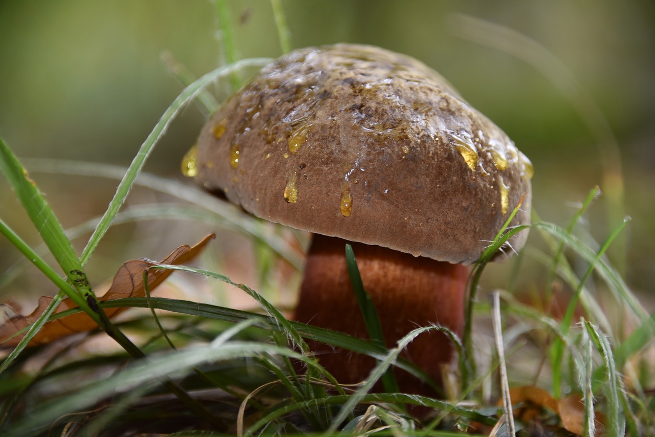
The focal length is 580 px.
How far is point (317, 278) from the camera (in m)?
0.153
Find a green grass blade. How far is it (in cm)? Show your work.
Position in the image: (263, 325)
Endpoints: (57, 315), (427, 377)
Apparent size = sqrt((427 - 57)^2 + (377 - 315)^2) = 375 px
Physical size: about 7.8 cm
Distance = focal length * physical size / apparent size = 580 * 7.8 / 375 = 12.1 cm
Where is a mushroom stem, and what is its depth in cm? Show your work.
Position in the image: (393, 305)
Endpoints: (303, 282), (460, 331)
Apparent size = sqrt((460 - 303)^2 + (331 - 282)^2) = 164 px
Physical size: about 4.2 cm
Distance = focal length * physical size / apparent size = 580 * 4.2 / 164 = 14.9 cm
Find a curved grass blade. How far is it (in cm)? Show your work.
Position in the image: (182, 194)
Endpoints: (25, 160), (303, 261)
Apparent size = sqrt((303 - 25)^2 + (261 - 160)^2) = 296 px
Physical size: about 9.8 cm
Distance = focal length * physical size / apparent size = 580 * 9.8 / 296 = 19.2 cm
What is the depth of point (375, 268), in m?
0.147
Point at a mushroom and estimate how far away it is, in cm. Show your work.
Position in the image: (371, 191)
Endpoints: (271, 65), (462, 327)
Apparent size = sqrt((462 - 271)^2 + (327 - 65)^2) = 324 px
Physical size: about 7.3 cm
Distance = focal length * physical size / apparent size = 580 * 7.3 / 324 = 13.1 cm
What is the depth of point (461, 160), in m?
0.126
